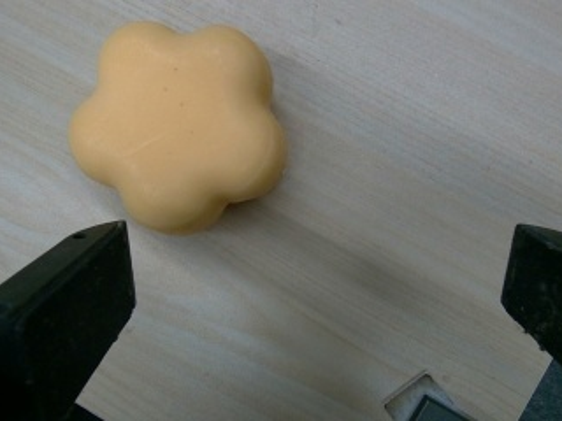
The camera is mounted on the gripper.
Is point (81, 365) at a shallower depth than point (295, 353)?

yes

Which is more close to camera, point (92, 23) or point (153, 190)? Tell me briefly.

Point (153, 190), it seems.

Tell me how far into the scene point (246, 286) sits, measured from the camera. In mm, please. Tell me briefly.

Looks like 142 millimetres.

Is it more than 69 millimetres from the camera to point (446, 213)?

yes

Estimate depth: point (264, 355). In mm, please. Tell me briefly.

Close to 141 millimetres.

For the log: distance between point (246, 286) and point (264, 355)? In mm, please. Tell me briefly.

Straight line: 26 millimetres.

